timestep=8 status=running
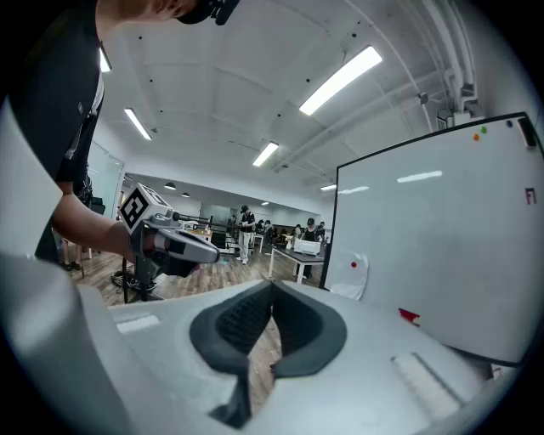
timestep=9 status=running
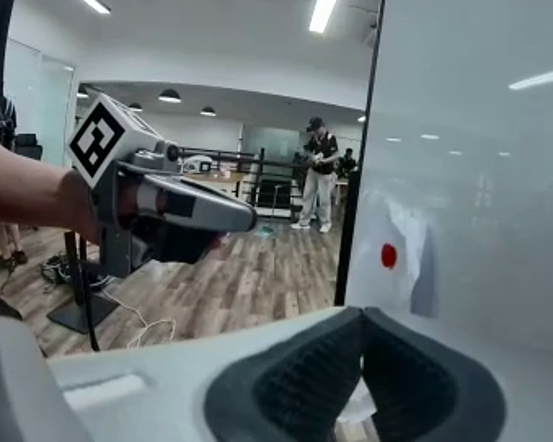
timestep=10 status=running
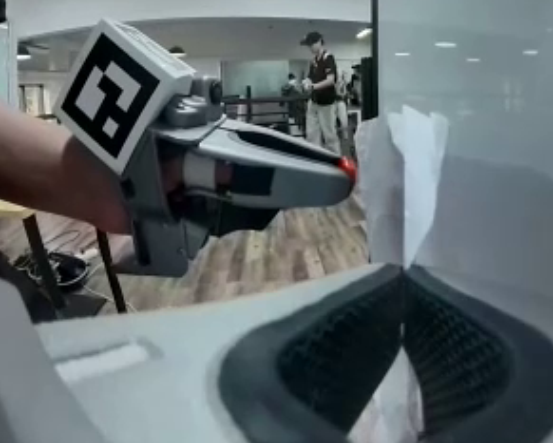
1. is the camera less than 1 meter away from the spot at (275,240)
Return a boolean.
false
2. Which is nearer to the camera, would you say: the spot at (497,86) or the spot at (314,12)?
the spot at (497,86)
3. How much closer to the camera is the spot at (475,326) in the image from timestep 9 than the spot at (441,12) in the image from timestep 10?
0.04 meters
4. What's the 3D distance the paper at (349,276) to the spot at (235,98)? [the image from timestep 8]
3.80 meters
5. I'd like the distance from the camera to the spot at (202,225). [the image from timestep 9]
0.22 meters
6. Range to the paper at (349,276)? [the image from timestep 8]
0.69 meters
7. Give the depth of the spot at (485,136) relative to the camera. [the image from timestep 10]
0.15 meters
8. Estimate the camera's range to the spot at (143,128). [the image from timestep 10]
0.16 meters
